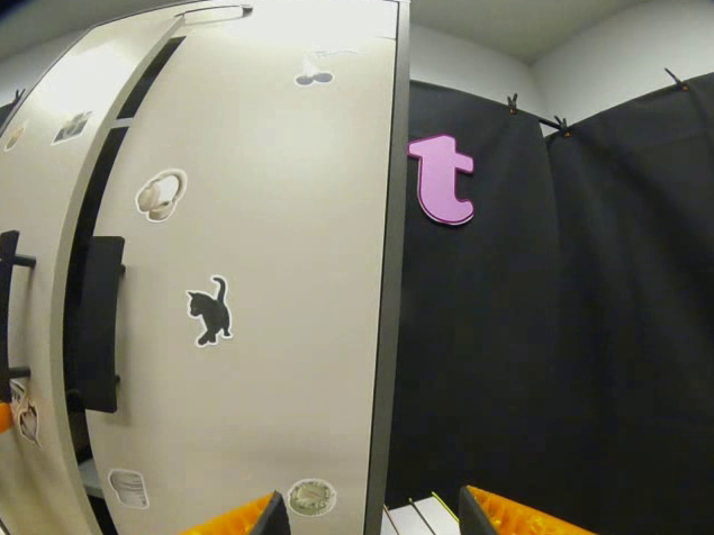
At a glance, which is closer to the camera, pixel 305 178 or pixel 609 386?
pixel 305 178

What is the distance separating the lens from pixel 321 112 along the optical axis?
311 mm

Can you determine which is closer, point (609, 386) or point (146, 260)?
point (146, 260)

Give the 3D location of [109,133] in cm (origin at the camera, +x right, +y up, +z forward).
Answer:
(-23.4, 16.0, 26.0)

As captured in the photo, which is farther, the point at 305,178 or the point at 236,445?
the point at 305,178

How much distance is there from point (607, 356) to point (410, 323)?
0.486 metres

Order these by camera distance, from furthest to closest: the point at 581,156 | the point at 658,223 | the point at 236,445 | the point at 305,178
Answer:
1. the point at 581,156
2. the point at 658,223
3. the point at 305,178
4. the point at 236,445

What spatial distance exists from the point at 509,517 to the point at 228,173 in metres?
0.313

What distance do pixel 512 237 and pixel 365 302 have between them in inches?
25.22

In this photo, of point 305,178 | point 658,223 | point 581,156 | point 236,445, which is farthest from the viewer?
point 581,156

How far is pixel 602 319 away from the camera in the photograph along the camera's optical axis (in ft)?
2.296

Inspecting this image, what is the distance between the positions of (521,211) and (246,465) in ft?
2.780

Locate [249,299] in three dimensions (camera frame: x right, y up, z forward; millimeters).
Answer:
(-82, -26, 262)

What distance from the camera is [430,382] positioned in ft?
2.259

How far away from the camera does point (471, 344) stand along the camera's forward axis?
720mm

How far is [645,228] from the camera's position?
640 mm

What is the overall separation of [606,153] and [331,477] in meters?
1.055

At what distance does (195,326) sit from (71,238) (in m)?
0.149

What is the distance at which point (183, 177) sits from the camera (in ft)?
0.874

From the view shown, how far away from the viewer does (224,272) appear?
10.26 inches

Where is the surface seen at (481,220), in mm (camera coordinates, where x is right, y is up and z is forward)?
(288, 131, 794)

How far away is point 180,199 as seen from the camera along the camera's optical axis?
10.32 inches

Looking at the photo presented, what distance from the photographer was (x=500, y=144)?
0.880 metres
